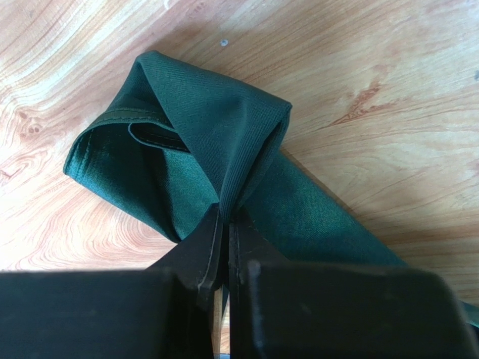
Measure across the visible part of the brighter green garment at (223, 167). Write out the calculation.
Actual span ≈ 14.1 cm
Opposite edges: (101, 115), (367, 230)
Apparent span = √((367 - 101)² + (230 - 115)²) = 290 px
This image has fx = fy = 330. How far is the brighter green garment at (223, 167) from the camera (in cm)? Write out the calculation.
Distance from the camera = focal length × actual span / apparent span = 330 × 14.1 / 290 = 16.0 cm
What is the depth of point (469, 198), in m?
0.137
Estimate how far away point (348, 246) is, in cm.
16.4
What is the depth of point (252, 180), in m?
0.129
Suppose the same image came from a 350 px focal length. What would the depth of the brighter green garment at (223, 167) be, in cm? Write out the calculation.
Distance from the camera = focal length × actual span / apparent span = 350 × 14.1 / 290 = 17.0 cm
